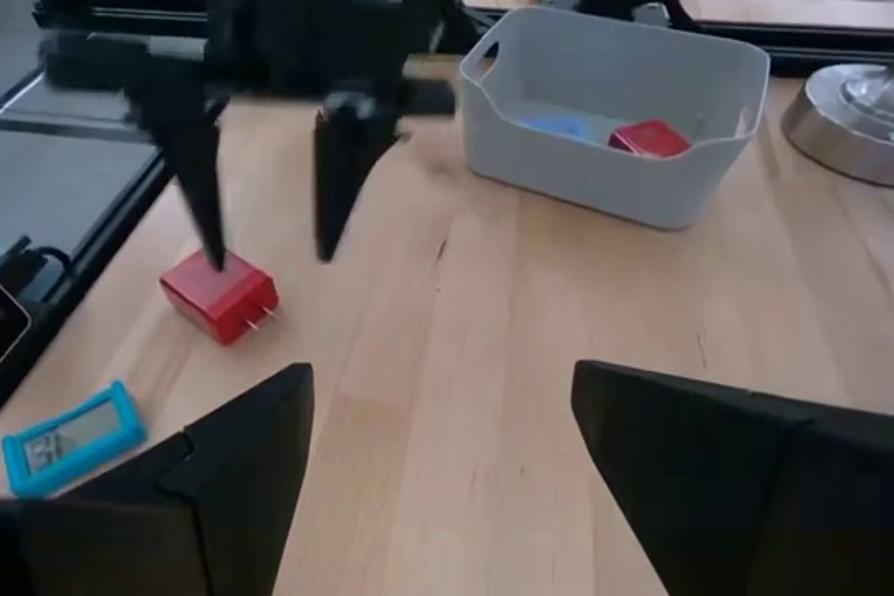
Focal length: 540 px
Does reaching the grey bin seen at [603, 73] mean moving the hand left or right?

right

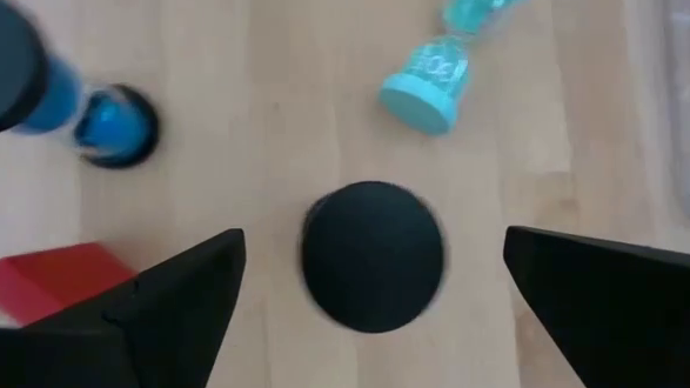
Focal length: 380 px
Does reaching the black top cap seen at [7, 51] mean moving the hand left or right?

left

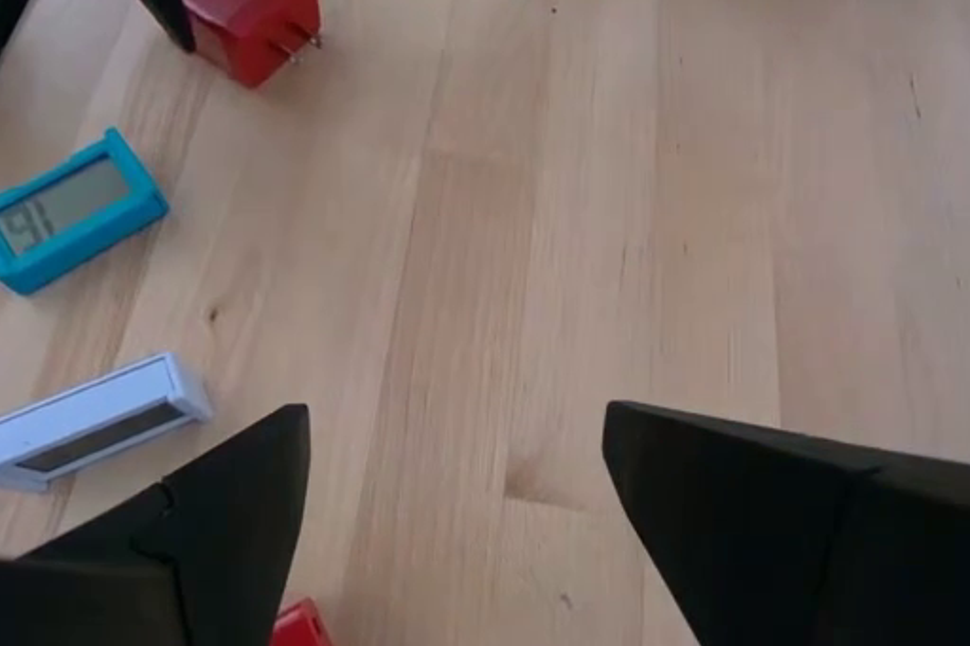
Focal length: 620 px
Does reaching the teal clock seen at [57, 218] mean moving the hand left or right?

left

